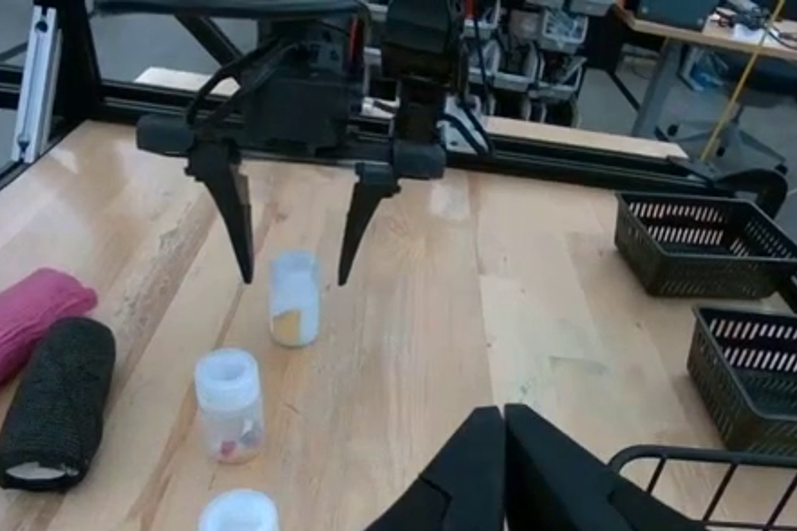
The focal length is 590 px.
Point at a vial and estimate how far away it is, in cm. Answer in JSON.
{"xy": [291, 297], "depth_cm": 38.3}
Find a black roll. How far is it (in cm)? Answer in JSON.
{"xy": [53, 401], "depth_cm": 30.2}
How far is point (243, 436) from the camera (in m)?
0.322
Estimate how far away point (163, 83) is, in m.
0.699
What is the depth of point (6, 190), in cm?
50.4
